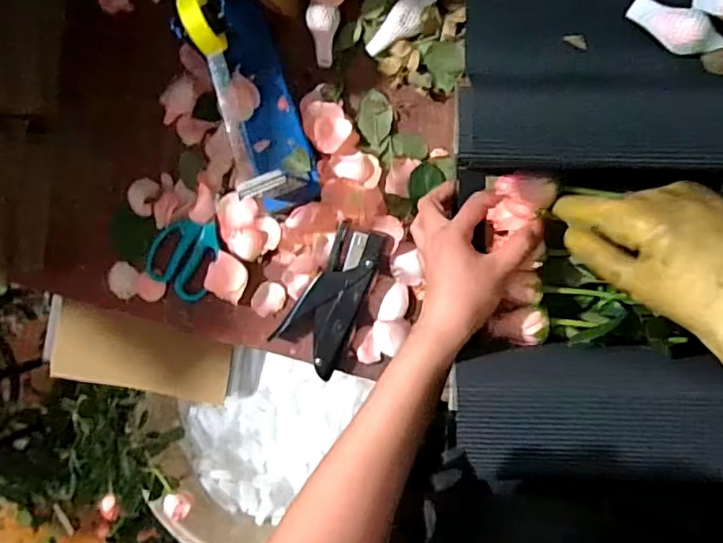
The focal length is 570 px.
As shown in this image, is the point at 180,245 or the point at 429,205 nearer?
the point at 429,205

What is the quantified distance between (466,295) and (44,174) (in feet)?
1.511

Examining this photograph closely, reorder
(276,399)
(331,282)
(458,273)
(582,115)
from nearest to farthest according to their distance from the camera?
(458,273) < (582,115) < (331,282) < (276,399)

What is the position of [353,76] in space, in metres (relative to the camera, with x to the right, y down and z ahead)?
(-0.008, -0.194, 0.553)

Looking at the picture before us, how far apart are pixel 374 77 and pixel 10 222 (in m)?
0.395

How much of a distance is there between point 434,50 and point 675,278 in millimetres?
309

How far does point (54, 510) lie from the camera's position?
1.603m

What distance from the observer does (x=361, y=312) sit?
57.5 centimetres

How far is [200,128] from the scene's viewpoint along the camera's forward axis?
0.583 m

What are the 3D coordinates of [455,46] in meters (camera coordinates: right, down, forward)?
(0.089, -0.213, 0.521)

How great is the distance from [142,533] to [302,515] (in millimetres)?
1379

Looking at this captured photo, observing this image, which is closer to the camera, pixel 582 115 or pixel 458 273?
pixel 458 273

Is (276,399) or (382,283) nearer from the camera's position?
(382,283)

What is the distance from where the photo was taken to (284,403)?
1.195 metres

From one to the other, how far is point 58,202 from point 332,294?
319 millimetres

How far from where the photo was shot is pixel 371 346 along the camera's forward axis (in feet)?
1.897

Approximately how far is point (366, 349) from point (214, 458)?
79.6cm

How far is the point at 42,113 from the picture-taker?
22.93 inches

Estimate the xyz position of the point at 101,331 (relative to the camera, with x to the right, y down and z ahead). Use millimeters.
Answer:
(-308, 71, 690)

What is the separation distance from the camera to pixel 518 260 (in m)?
0.445

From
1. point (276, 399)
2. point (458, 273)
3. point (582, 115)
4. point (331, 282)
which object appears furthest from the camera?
point (276, 399)

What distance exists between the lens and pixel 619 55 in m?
0.463

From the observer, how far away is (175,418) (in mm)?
1234
